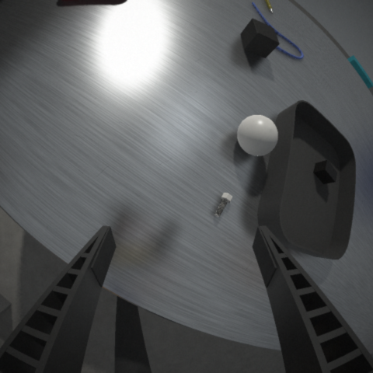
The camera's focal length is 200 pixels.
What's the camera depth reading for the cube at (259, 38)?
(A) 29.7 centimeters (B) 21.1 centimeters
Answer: B
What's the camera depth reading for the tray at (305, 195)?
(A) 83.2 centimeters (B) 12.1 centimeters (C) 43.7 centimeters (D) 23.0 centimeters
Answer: D
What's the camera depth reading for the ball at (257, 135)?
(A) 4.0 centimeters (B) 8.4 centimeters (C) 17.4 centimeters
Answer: C
